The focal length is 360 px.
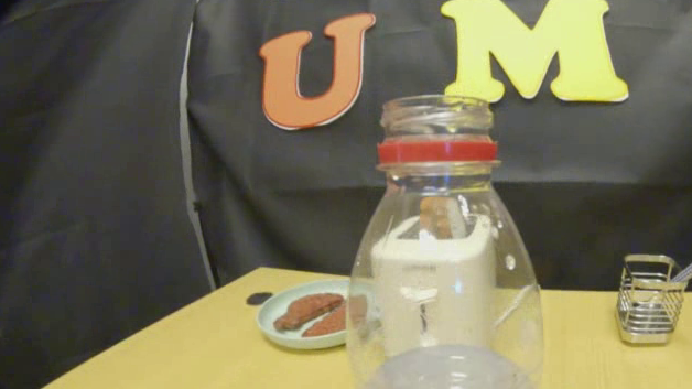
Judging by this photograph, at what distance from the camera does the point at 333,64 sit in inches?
31.24

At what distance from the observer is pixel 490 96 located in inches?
23.71

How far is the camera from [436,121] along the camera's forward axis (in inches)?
3.60

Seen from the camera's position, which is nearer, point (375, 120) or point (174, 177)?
point (375, 120)

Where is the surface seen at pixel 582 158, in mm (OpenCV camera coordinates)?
(388, -87, 516)

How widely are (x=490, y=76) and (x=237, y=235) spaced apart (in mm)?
782

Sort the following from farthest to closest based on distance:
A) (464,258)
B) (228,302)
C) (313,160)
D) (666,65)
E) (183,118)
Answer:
(183,118) → (313,160) → (228,302) → (666,65) → (464,258)

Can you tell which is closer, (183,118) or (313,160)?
(313,160)

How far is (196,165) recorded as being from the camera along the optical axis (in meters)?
1.053

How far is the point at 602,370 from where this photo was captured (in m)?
0.260

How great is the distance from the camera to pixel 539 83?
0.553 m

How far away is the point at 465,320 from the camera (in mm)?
80

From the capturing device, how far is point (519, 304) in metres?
0.083

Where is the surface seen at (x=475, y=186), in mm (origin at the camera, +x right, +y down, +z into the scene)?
(34, -3, 91)

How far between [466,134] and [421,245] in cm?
3.5

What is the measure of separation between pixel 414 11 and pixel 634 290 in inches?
28.46

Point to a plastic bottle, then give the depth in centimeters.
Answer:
(434, 280), 8.3 centimeters

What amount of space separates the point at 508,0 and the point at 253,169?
0.730 meters
